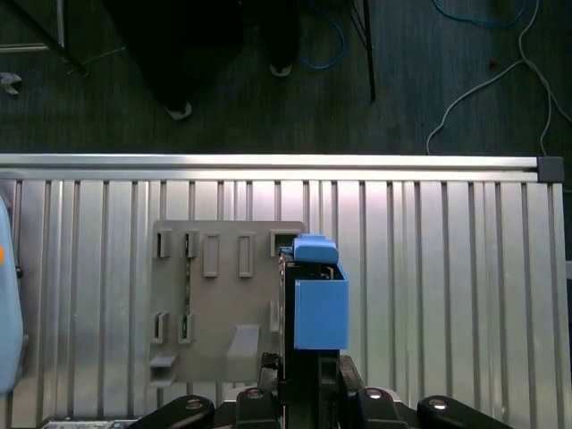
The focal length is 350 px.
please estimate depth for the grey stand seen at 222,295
47.4 cm.

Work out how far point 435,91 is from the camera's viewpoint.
135.8 cm.

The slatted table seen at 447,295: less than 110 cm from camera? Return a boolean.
True

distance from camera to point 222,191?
49.2 cm.

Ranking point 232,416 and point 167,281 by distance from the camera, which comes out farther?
Point 167,281.

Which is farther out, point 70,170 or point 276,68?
Point 276,68.

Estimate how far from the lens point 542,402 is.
49.0 cm.

